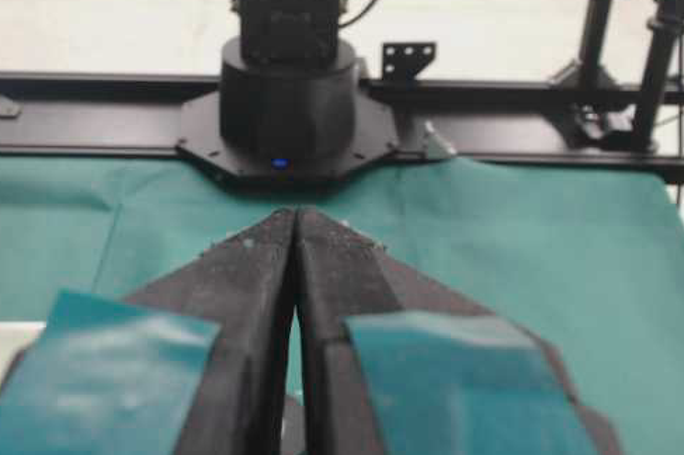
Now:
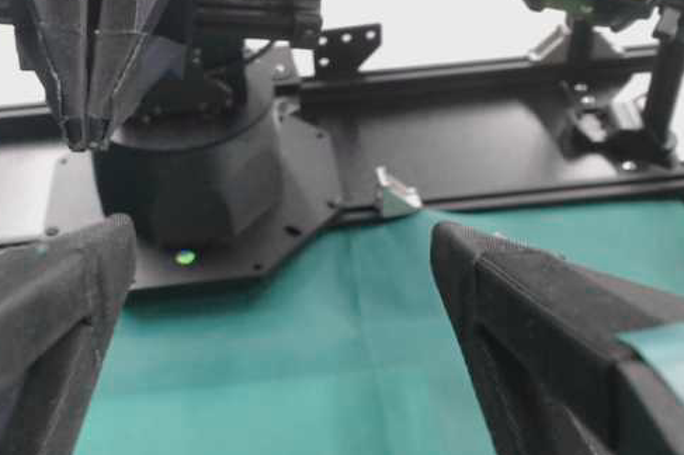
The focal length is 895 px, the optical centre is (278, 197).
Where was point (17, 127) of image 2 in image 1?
[151, 88]
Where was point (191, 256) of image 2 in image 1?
[284, 162]
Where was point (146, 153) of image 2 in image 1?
[264, 79]
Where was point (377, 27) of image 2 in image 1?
[433, 44]
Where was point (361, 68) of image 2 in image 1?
[418, 76]
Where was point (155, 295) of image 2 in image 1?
[254, 184]
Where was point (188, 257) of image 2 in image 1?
[282, 163]
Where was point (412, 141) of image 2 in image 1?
[452, 124]
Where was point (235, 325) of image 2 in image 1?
[313, 207]
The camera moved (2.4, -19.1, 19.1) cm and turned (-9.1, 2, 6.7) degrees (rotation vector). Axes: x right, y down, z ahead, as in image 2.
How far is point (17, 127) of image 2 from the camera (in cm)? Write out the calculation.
In image 1: (151, 88)
Lens distortion: small
Corrected for the turn = (151, 88) rotated by (9.1, -2, -6.7) degrees = (94, -43)
Shift in y = -43 - 127 = -170 px
Pixels from centre = -43 - 197 = -240 px
Depth = (focal length · move down - pixels from centre · move ahead) / shift = (895 · (-19.1) - (-240) · 19.1) / (-170) = (-17094.5 - (-4584)) / (-170) = -12510.5 / (-170) = 73.6 cm
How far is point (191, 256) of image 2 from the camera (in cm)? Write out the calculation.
In image 1: (284, 162)
Lens distortion: small
Corrected for the turn = (284, 162) rotated by (9.1, -2, -6.7) degrees = (240, 19)
Shift in y = 19 - 256 = -237 px
Pixels from centre = 19 - 197 = -178 px
Depth = (focal length · move down - pixels from centre · move ahead) / shift = (895 · (-19.1) - (-178) · 19.1) / (-237) = (-17094.5 - (-3399.8)) / (-237) = -13694.7 / (-237) = 57.8 cm
